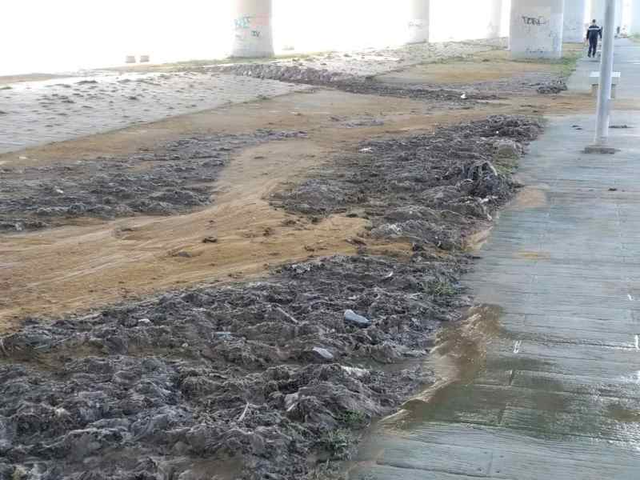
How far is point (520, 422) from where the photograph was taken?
445 centimetres

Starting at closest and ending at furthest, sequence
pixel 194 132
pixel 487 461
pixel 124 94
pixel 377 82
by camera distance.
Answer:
pixel 487 461 → pixel 194 132 → pixel 124 94 → pixel 377 82

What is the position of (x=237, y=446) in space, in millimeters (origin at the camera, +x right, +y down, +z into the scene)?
(-403, 1007, 4051)

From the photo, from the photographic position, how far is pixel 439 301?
6344 mm

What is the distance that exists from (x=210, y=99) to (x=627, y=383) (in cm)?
1780

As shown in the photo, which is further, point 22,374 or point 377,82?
point 377,82

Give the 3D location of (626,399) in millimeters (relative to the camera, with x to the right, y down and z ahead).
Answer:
(1740, 905, 4719)

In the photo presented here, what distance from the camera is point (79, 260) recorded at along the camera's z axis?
7.59 meters

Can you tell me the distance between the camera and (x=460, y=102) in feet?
69.6

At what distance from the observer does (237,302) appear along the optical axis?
20.3 ft

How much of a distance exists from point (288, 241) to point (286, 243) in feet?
0.30

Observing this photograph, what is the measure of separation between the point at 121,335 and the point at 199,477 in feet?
5.99

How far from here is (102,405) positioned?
4.45m

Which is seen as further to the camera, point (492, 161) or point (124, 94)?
point (124, 94)

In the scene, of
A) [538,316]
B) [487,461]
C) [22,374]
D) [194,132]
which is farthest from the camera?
[194,132]

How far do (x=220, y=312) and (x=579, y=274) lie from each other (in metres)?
3.11

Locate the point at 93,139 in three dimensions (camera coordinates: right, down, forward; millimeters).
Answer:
(-3990, -1766, 14641)

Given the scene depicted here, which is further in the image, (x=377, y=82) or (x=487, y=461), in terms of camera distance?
(x=377, y=82)

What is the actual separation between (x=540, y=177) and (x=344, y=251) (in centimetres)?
442

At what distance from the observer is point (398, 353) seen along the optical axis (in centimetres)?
539

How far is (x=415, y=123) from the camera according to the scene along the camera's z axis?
667 inches

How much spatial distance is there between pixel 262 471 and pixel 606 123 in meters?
10.8

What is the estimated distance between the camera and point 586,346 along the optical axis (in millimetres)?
5477
